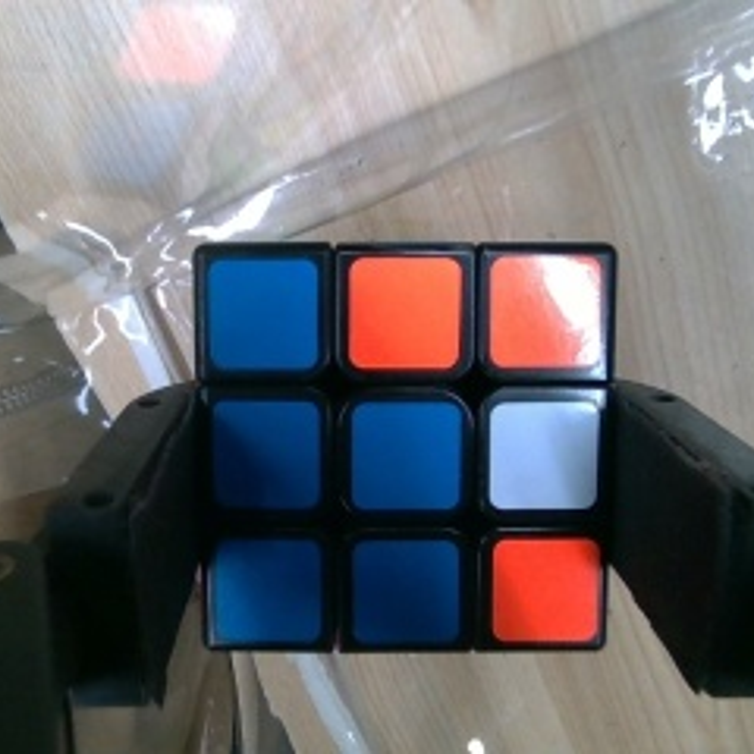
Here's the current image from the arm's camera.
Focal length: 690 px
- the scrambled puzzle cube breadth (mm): 55
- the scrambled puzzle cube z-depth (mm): 93
